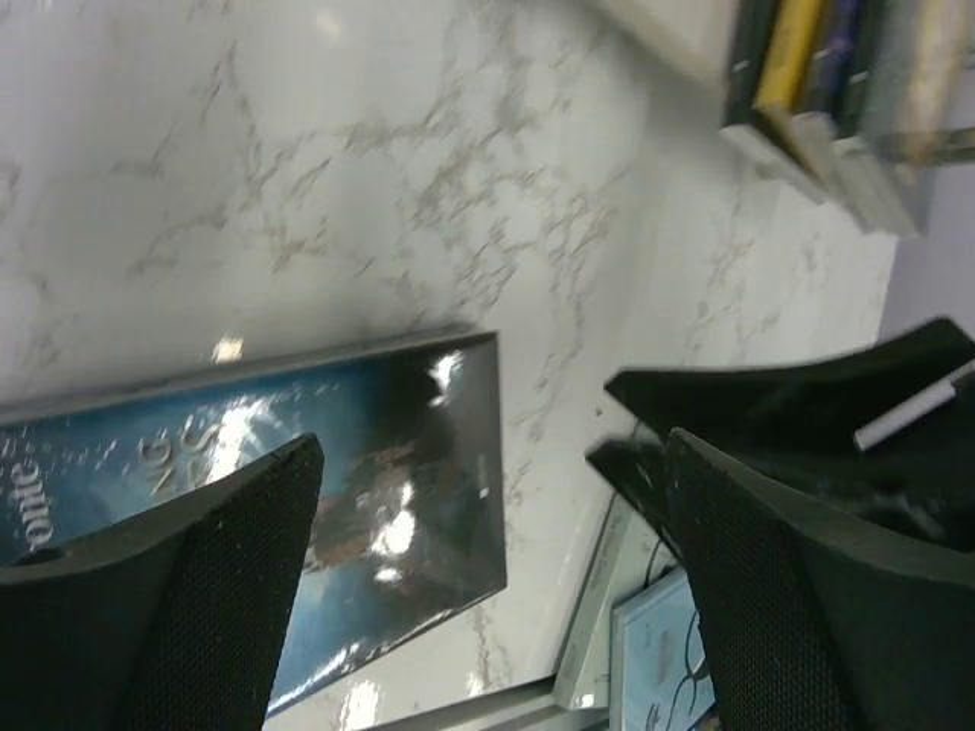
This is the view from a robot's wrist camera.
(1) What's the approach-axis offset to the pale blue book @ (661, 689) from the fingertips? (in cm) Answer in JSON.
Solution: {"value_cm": 1.7}
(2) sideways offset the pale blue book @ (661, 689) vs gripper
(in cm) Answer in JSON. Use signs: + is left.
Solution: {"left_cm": -12.7}
